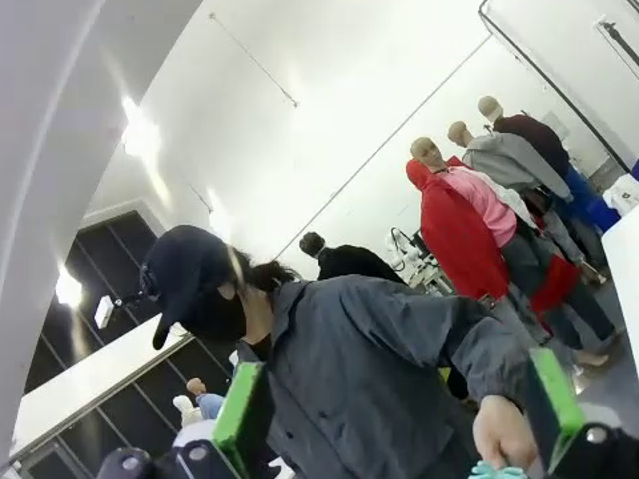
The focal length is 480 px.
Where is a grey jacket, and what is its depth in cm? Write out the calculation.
Position in the image: (505, 156)
Endpoints: (473, 138), (569, 196)
Size in the image = sqrt((569 - 473)^2 + (196 - 138)^2) = 112 px
True size: about 83.0 cm
Distance from the camera = focal length * true size / size in the image = 480 * 83.0 / 112 = 355.7 cm
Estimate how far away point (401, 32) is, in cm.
465.9
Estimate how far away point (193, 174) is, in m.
6.323
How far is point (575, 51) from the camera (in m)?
3.395
